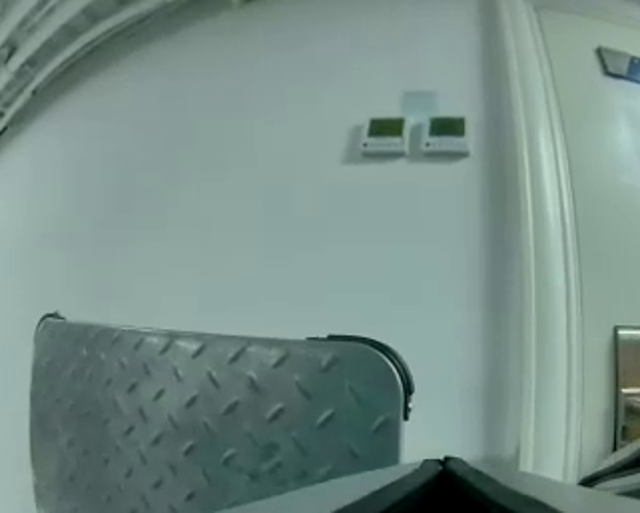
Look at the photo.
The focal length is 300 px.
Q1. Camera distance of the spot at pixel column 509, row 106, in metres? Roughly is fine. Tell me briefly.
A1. Roughly 0.46 meters from the viewpoint.

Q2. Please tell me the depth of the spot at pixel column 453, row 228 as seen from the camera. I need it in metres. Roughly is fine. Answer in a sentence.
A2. It's 0.44 meters away.

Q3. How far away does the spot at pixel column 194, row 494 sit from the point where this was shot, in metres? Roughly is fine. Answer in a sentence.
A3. It's roughly 0.26 meters from the lens.

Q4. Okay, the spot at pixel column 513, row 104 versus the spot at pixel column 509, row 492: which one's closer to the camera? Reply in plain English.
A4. The spot at pixel column 509, row 492, by the look of it.

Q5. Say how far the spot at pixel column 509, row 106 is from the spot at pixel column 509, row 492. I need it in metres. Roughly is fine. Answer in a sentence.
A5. I get 0.61 meters.

